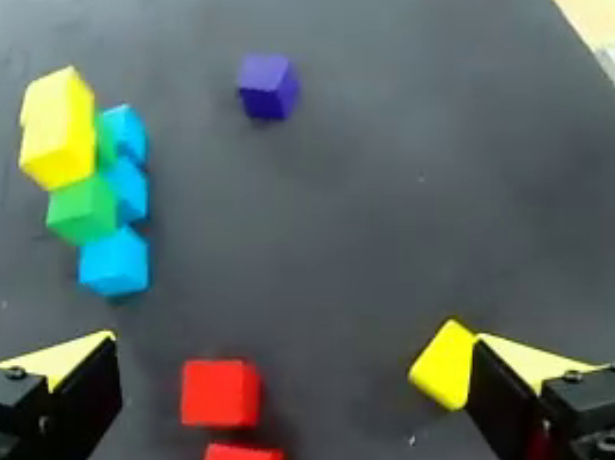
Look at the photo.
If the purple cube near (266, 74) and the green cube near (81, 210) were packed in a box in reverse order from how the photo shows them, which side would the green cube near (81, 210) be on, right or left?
right

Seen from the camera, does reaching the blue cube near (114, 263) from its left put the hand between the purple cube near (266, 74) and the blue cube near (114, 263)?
no

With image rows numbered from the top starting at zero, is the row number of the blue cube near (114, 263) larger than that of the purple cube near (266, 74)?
yes

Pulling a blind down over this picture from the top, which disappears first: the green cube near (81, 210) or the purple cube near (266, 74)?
the purple cube

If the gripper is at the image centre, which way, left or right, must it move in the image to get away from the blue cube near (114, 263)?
right

